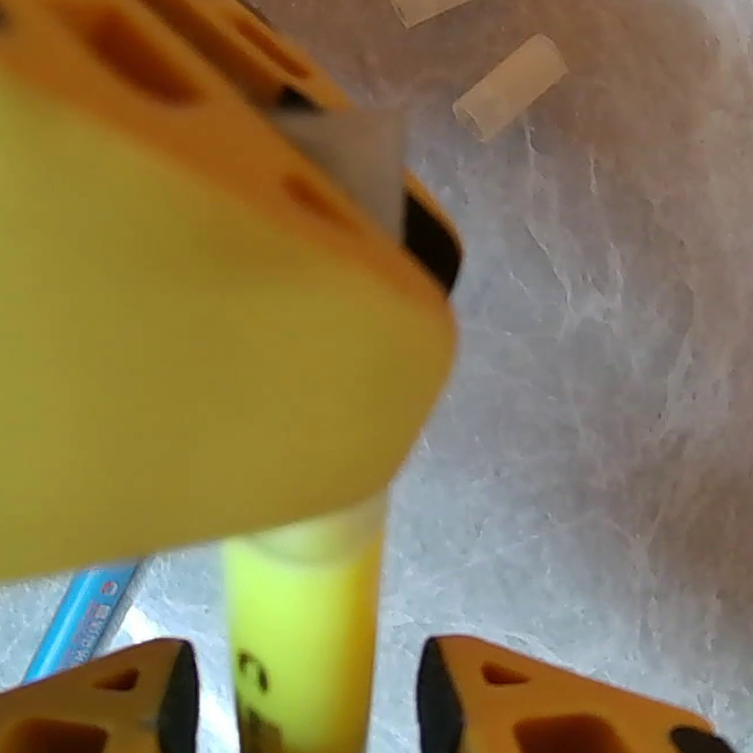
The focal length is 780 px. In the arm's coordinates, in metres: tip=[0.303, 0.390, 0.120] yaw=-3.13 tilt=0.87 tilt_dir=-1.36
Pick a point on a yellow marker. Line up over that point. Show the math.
Yellow marker: pixel (304, 609)
Spot straight below the gripper: (304, 647)
Gap right in the picture ~ 0.005 m
Gap up in the picture ~ 0.007 m
Picture right, in the arm's axes = (cos(yaw), sin(yaw)) = (cos(-3.13), sin(-3.13)) = (-1.000, -0.012)
Picture up, in the arm's axes = (-sin(yaw), cos(yaw)) = (0.012, -1.000)
Move = gap right * picture right + gap up * picture up = 0.005 * (-1.000, -0.012) + 0.007 * (0.012, -1.000) = (-0.005, -0.007) m
New position = tip + move = (0.303, 0.390) + (-0.005, -0.007) = (0.298, 0.383) m
Length of the move = sqrt((-0.005)**2 + (-0.007)**2) = 0.009 m
Lined up to begin with (within 0.02 m)? 0.009 < 0.02, so yes
